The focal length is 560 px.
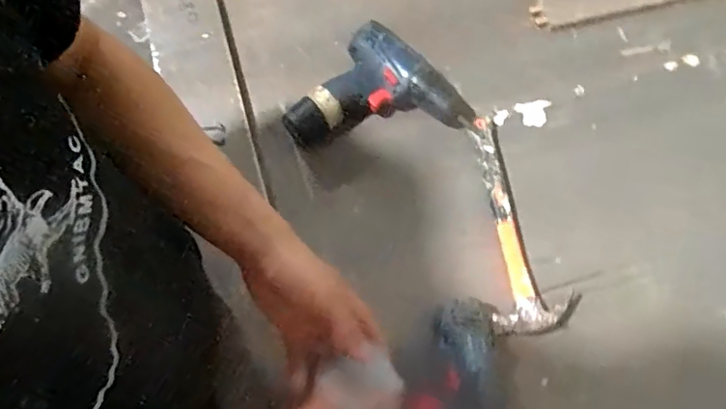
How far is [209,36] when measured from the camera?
0.715 m

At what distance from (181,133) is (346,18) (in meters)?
0.390

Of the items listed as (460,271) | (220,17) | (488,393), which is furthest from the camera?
(220,17)

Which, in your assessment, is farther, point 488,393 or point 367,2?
point 367,2

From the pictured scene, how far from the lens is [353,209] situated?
67.5 cm

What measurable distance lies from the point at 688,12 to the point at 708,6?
0.103ft

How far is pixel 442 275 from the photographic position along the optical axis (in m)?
0.639

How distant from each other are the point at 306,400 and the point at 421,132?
38.2cm

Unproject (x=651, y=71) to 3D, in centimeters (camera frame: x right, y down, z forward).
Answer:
(39.2, -18.0, 76.1)

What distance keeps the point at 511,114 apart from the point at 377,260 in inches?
10.28

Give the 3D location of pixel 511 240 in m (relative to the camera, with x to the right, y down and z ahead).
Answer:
(0.170, 0.042, 0.642)

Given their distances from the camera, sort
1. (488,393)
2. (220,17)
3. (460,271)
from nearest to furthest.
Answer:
(488,393) < (460,271) < (220,17)

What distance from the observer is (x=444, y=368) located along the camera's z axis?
56.0 centimetres

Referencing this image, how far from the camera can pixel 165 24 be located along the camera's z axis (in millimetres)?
718

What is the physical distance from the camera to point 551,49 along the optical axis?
0.763 meters

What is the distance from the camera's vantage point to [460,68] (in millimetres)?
747

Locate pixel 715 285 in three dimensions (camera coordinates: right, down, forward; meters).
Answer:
(0.404, 0.092, 0.641)

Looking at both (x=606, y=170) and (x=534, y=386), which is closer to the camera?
(x=534, y=386)

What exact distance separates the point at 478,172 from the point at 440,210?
0.214 feet

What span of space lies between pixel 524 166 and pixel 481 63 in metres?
0.156

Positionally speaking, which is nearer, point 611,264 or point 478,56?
point 611,264

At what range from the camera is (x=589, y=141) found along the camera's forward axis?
0.718 meters

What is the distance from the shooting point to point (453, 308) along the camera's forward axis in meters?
0.582
